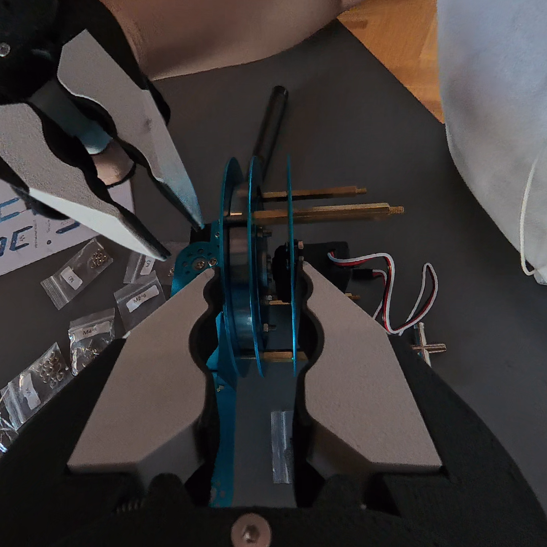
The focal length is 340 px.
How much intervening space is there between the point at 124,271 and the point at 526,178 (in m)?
0.29

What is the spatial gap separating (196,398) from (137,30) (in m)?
0.29

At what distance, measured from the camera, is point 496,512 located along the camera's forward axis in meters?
0.05

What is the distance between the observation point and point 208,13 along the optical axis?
0.919 feet

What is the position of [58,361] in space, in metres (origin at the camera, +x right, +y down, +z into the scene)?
(-0.177, 0.074, 0.267)

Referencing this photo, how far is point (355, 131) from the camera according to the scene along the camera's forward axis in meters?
0.31

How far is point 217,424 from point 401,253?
0.664 feet

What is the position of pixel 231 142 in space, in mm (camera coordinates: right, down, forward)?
(-41, -123, 335)

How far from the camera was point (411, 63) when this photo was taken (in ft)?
6.15

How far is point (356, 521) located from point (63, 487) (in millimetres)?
50

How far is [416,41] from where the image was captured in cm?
194.0

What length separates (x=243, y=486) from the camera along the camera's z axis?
20.0 centimetres

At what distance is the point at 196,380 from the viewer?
3.08 inches

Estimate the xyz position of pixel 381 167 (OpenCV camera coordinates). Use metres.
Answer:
(0.086, -0.082, 0.284)

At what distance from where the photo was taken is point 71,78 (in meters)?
0.16

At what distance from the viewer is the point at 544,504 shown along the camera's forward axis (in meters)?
0.17
